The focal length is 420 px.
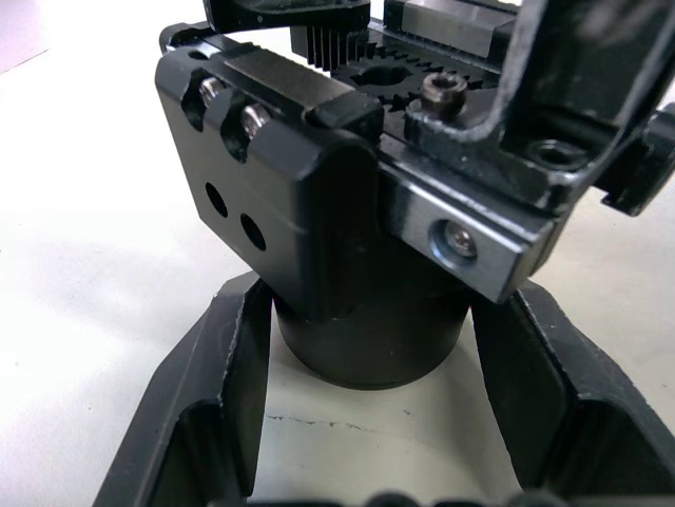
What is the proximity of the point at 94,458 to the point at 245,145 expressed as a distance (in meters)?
0.07

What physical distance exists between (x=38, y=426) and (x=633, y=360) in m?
0.13

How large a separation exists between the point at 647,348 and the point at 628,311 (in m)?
0.01

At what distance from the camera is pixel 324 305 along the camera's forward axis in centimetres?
6.2

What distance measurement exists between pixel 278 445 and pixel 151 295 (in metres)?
0.05

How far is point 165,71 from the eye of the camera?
66mm

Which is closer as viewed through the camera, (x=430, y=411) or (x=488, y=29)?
(x=488, y=29)

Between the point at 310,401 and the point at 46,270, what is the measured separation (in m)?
0.09

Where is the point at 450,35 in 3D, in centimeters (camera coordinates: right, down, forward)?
(1.9, -3.6, 6.8)

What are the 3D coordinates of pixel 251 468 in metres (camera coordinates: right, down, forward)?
(-0.014, 0.035, 0.068)

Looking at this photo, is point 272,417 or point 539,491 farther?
point 272,417

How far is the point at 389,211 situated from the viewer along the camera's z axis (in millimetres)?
57

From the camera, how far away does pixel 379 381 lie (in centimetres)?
9.0

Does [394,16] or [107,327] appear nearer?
[394,16]

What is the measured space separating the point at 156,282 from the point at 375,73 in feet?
0.27

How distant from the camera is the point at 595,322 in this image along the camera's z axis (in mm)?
101

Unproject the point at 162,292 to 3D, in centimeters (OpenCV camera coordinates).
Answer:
(-4.7, 1.1, 11.1)

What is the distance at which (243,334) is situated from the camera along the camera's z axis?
2.64 inches

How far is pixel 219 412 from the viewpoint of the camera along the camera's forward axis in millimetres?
58

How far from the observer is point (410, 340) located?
0.255 feet

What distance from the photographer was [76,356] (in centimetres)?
10.0
